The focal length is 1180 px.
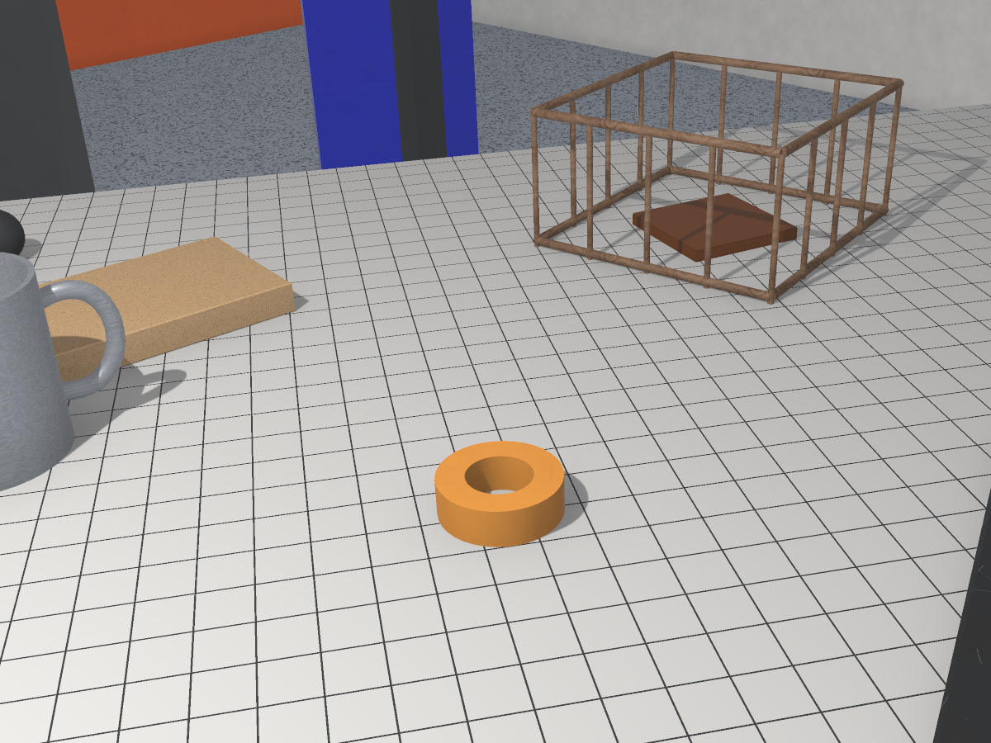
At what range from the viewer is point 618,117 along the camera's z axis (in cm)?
331.9

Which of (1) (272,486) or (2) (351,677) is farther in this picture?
(1) (272,486)

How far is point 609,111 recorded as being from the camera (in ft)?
2.840

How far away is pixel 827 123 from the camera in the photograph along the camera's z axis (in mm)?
733

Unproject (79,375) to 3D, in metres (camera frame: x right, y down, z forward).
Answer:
(-0.240, 0.002, 0.682)

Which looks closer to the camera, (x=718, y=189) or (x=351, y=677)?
(x=351, y=677)

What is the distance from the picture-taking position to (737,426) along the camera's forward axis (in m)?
0.608

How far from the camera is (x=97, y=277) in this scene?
76.8 cm

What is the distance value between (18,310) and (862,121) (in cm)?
78.3

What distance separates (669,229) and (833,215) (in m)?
0.113

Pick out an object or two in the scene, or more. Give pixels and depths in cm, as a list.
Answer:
- mug (35, 371): 58.0 cm

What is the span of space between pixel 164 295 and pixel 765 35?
315.9cm

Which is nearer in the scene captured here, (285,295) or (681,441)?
(681,441)

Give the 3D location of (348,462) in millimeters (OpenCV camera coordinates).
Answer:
(-74, 46, 593)

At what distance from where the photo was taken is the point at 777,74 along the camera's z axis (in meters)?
0.871

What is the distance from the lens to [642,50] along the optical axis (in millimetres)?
3960

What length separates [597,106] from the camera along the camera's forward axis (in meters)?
3.426

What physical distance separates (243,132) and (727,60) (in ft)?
8.682
